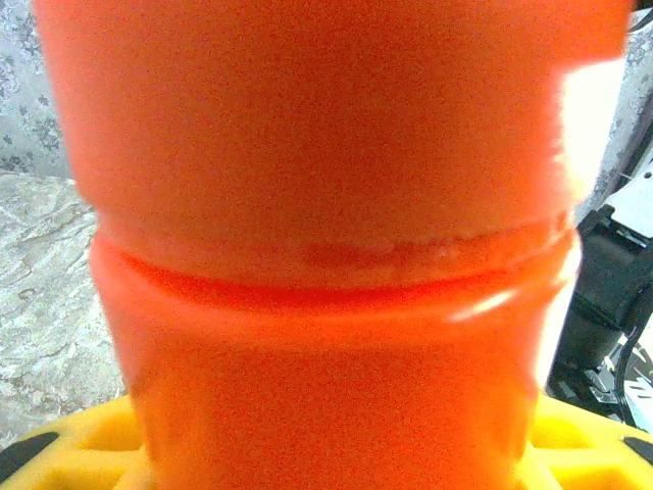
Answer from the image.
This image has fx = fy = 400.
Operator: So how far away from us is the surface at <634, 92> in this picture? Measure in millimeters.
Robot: Depth: 583 mm.
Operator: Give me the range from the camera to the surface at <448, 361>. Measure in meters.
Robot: Estimated at 0.051 m.
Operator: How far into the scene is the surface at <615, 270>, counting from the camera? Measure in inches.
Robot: 12.6 in.
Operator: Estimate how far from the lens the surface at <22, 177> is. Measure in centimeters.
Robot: Around 51.5 cm.
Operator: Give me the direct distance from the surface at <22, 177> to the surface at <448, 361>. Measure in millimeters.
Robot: About 632 mm, straight-line.
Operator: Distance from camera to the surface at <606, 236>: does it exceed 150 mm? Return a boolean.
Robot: true
